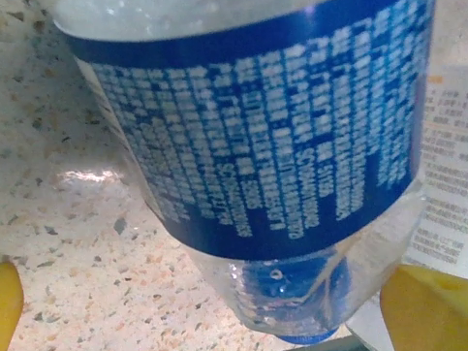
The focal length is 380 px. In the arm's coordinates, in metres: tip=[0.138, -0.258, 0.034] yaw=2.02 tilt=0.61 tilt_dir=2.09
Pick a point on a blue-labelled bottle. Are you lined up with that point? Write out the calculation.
Blue-labelled bottle: pixel (250, 47)
Going straight down, the gripper lands at: (153, 234)
Error right in the image ≈ -0.010 m (as if seen from straight overhead; perspective puts the point's pixel right of the landing spot)
Error up in the image ≈ 0.062 m
Image right, in the arm's axes = (cos(yaw), sin(yaw)) = (cos(2.02), sin(2.02)) = (-0.434, 0.901)
Image up, in the arm's axes = (-sin(yaw), cos(yaw)) = (-0.901, -0.434)
Move = error right × image right + error up × image up = -0.010 × (-0.434, 0.901) + 0.062 × (-0.901, -0.434) = (-0.052, -0.036) m
Target = tip + move = (0.138, -0.258) + (-0.052, -0.036) = (0.086, -0.294) m
Distance to move = √((-0.052)² + (-0.036)²) = 0.063 m
Lined up (within 0.02 m)? 0.063 ≥ 0.02, so no
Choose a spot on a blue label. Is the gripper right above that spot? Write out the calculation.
Blue label: pixel (272, 129)
Going straight down, the gripper lands at: (153, 234)
Error right in the image ≈ -0.006 m (as if seen from straight overhead; perspective puts the point's pixel right of the landing spot)
Error up in the image ≈ 0.052 m
Image right, in the arm's axes = (cos(yaw), sin(yaw)) = (cos(2.02), sin(2.02)) = (-0.434, 0.901)
Image up, in the arm's axes = (-sin(yaw), cos(yaw)) = (-0.901, -0.434)
Move = error right × image right + error up × image up = -0.006 × (-0.434, 0.901) + 0.052 × (-0.901, -0.434) = (-0.044, -0.028) m
Target = tip + move = (0.138, -0.258) + (-0.044, -0.028) = (0.094, -0.286) m
Distance to move = √((-0.044)² + (-0.028)²) = 0.052 m
Lined up (within 0.02 m)? 0.052 ≥ 0.02, so no
